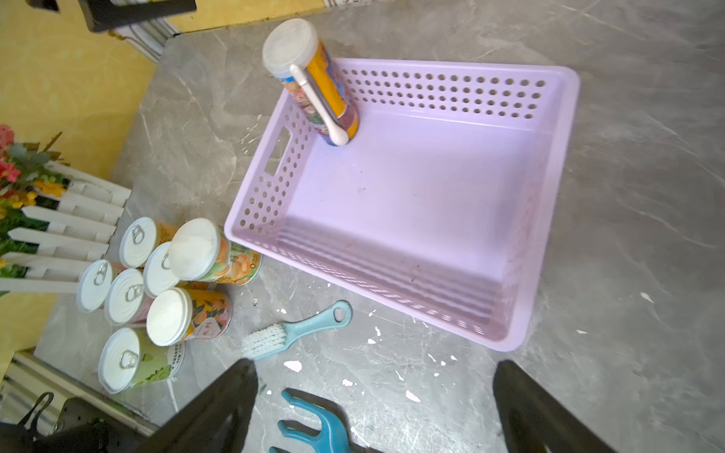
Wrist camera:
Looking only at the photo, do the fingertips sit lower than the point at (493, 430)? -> No.
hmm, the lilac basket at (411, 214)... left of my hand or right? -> Right.
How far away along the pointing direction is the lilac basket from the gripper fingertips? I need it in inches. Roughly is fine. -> 10 inches ahead.
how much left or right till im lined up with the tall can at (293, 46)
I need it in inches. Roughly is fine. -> Maybe 3 inches to the left.
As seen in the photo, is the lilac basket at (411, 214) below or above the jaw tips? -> In the photo, the lilac basket at (411, 214) is above the jaw tips.
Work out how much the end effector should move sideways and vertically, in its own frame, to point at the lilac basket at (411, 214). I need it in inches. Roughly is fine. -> You'd move 2 inches to the right and 2 inches down.
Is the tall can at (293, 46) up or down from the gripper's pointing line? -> In the tool frame, pointing straight at the tall can at (293, 46) requires the gripper to move up.
